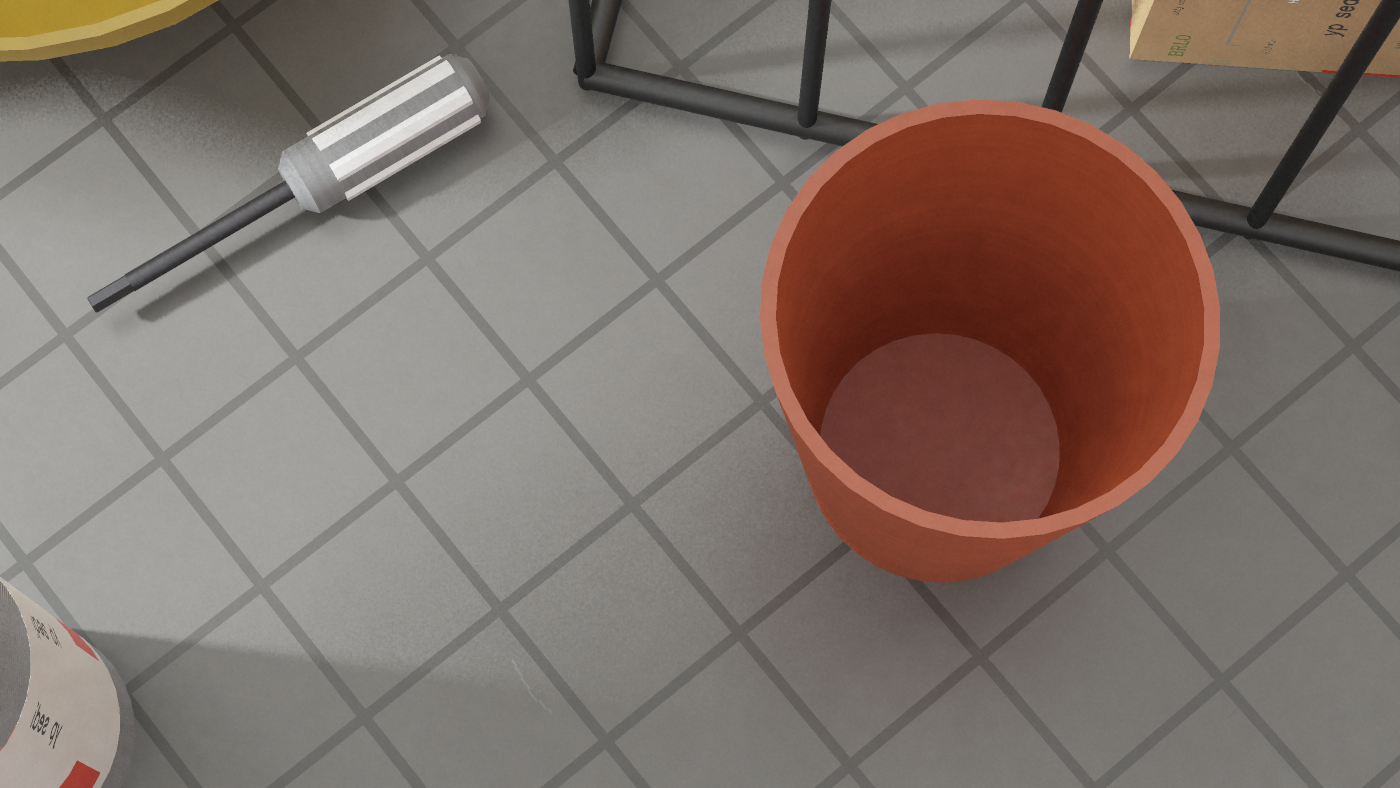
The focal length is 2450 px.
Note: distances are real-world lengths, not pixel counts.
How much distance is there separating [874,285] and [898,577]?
0.069 m

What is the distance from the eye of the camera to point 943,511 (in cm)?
55.0

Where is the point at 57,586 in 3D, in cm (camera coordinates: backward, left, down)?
(-54.9, 14.4, 4.3)

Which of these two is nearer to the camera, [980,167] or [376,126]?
[980,167]

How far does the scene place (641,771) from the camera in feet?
1.764

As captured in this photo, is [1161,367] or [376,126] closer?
[1161,367]

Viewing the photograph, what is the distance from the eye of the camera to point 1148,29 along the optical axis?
567 millimetres

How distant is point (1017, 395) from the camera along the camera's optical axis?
55.7cm

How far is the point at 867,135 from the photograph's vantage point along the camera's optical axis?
46.8 centimetres

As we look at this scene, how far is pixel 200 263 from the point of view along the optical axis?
570mm

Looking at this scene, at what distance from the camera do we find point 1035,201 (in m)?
0.496

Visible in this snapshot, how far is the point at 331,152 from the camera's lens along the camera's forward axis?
1.835ft

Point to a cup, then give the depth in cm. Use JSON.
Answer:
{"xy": [984, 333], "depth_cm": 55.6}

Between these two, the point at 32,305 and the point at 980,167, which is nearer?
the point at 980,167

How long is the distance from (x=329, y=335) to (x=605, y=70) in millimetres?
89

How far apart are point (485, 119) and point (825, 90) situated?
81 mm

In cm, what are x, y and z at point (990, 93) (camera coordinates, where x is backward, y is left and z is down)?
(-58.2, -6.9, -7.1)

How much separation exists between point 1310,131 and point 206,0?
0.239 meters
